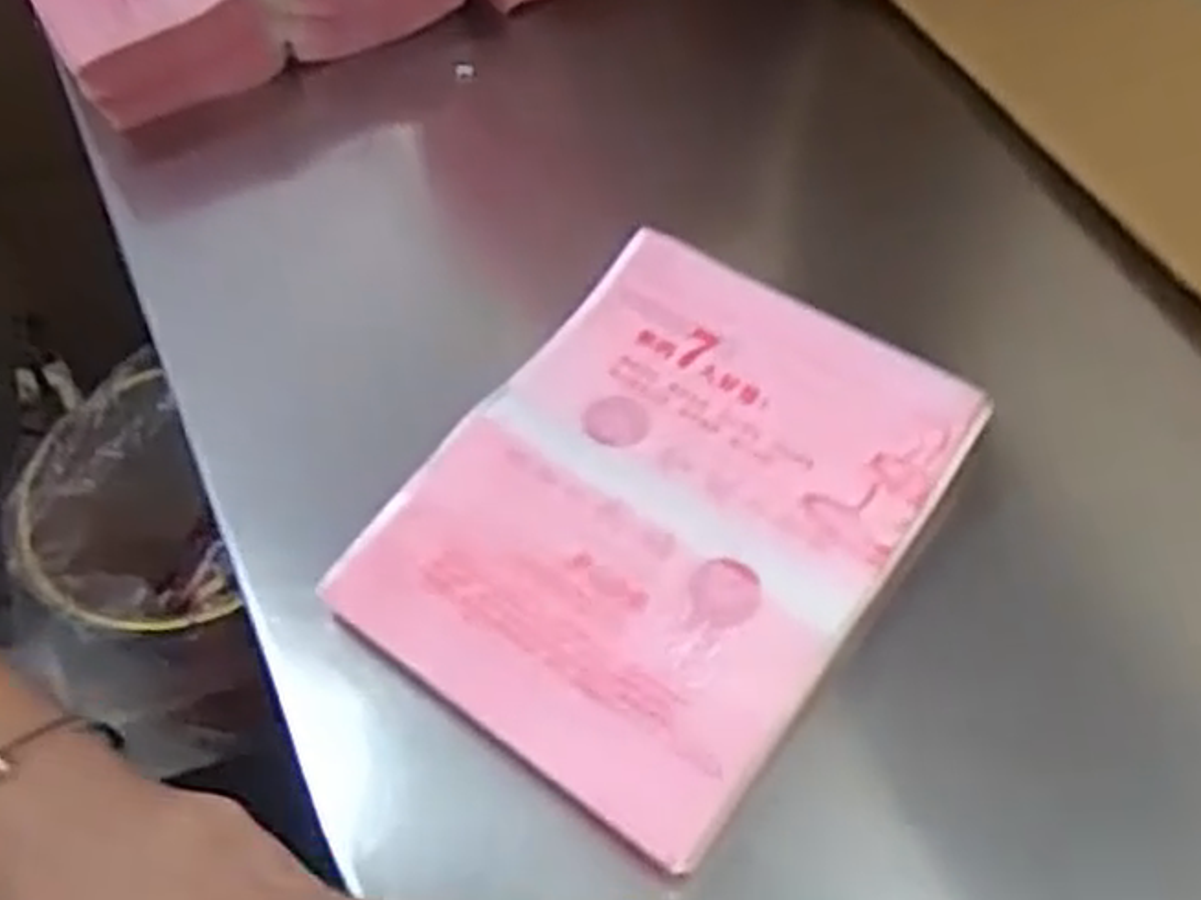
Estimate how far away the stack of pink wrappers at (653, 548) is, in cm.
37.7
